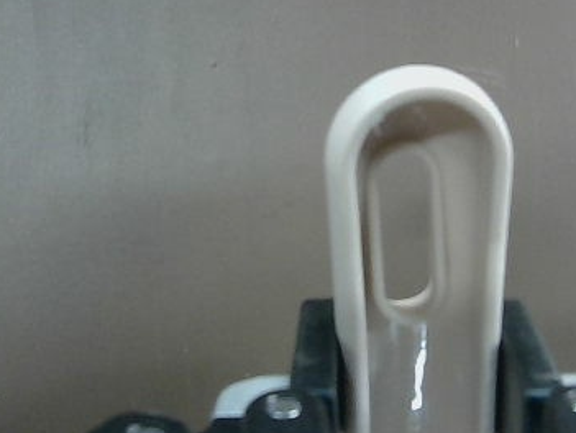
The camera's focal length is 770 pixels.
Query: camera to the spot at pixel (273, 169) distance pls
Result: 23.4 centimetres
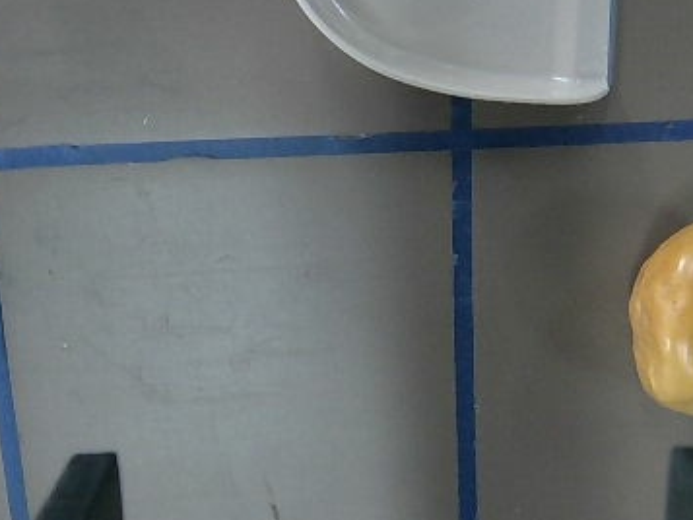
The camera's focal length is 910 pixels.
Query: camera to the spot at pixel (387, 270) distance pls
Result: 45.6 centimetres
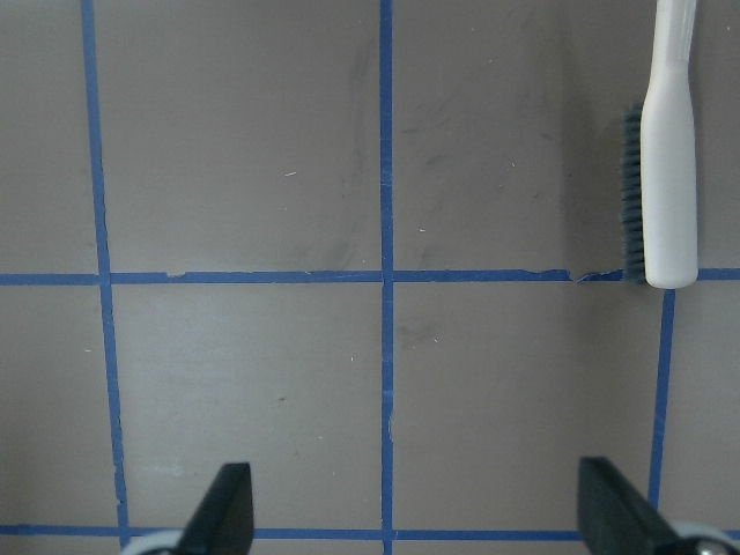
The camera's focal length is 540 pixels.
Query: camera to the spot at pixel (264, 115) distance pls
Result: 44.3 centimetres
